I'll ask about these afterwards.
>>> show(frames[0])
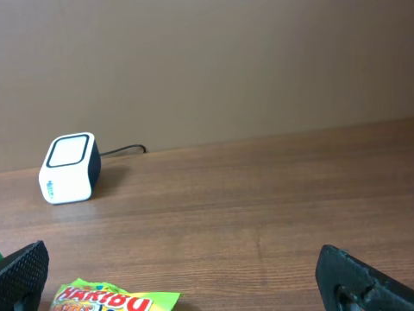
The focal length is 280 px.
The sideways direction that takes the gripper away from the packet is right.
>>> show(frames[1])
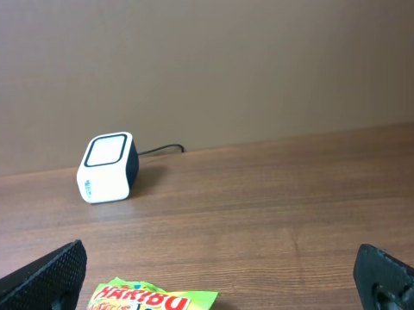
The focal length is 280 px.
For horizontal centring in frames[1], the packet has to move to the right.
